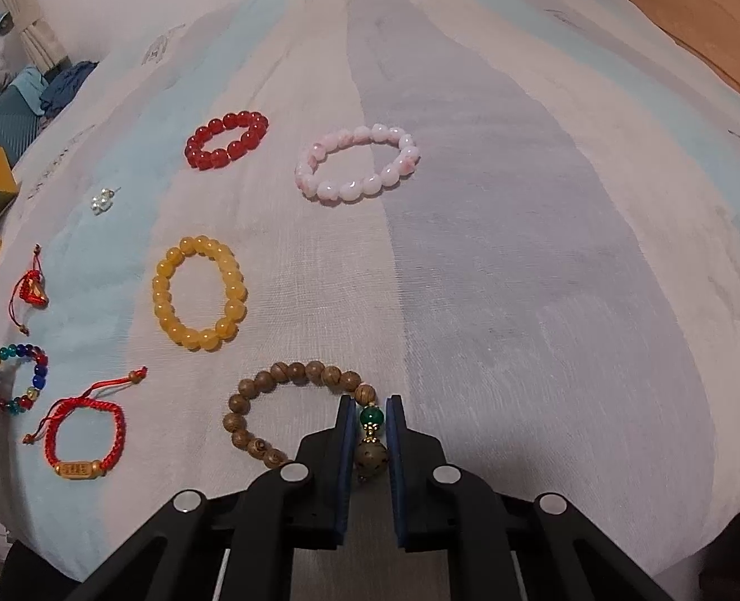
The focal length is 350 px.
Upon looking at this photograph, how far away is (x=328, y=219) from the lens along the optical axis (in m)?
0.179

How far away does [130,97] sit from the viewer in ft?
1.481

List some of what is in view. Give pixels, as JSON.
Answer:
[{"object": "wooden bead bracelet", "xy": [275, 380]}, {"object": "pink bead bracelet", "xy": [357, 163]}, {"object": "yellow bead bracelet", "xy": [199, 300]}]

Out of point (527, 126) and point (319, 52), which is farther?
point (319, 52)

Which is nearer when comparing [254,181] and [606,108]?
[254,181]

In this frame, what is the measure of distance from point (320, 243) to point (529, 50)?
0.412m

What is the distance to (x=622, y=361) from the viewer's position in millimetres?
124

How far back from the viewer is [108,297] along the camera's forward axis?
6.90 inches

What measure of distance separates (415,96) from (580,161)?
13.9cm

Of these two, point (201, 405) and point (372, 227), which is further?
point (372, 227)

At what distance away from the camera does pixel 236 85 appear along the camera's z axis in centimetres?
32.8

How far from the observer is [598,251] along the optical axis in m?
0.154

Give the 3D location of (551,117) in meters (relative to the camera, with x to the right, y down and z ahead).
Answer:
(0.144, -0.150, 0.222)

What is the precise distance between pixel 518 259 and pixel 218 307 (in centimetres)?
14.9

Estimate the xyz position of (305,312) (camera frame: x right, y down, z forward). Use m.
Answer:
(-0.029, 0.005, 0.153)

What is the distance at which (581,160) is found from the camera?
19.3 centimetres

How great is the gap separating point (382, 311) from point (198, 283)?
101 millimetres

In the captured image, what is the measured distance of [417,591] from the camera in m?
0.089
